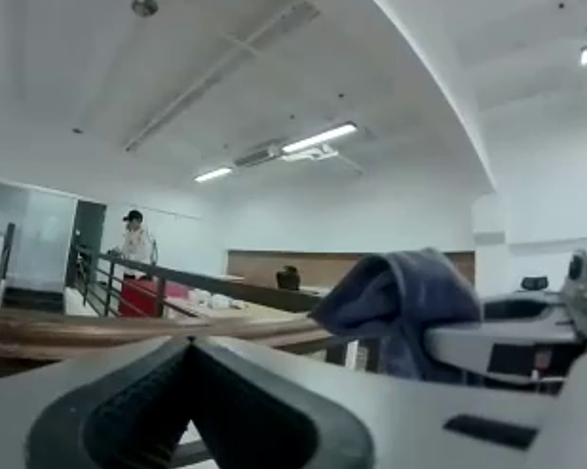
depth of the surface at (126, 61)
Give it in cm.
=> 326.7 cm.
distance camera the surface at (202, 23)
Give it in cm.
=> 283.7 cm.
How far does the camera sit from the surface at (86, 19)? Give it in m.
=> 2.359 m.
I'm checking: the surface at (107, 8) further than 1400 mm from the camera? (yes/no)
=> Yes.
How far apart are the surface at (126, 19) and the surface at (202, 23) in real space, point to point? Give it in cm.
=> 98.0 cm.
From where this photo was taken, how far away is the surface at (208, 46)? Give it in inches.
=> 127.9 in.
